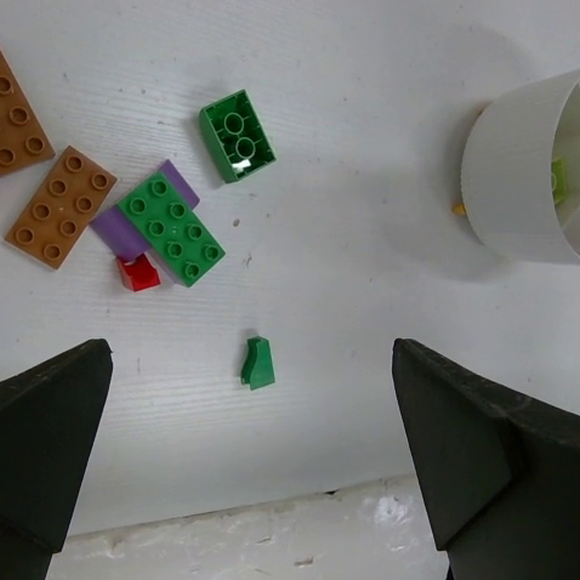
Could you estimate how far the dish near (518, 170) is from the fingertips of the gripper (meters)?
The distance separating the dish from the fingertips is 0.287 metres.
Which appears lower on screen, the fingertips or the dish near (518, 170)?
In the picture, the fingertips appear lower than the dish near (518, 170).
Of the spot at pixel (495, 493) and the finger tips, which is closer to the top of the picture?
The finger tips are nearer the top of the picture than the spot at pixel (495, 493).
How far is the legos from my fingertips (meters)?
The Euclidean distance from the gripper fingertips to the legos is 0.145 metres.
